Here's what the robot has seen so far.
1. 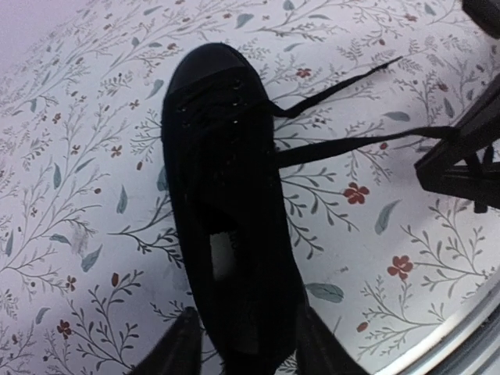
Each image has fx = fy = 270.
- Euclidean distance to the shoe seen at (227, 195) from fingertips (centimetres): 9
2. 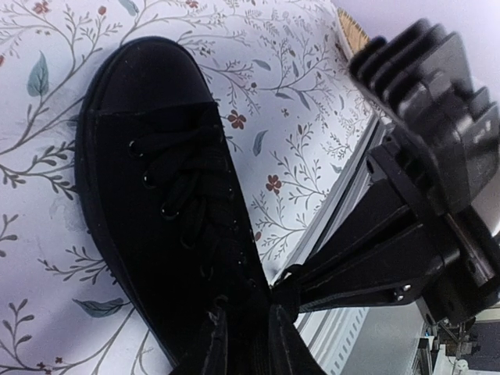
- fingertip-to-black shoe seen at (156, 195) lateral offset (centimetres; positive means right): -4
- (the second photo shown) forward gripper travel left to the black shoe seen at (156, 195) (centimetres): 4
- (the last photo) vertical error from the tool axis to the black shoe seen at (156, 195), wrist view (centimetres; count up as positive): +3
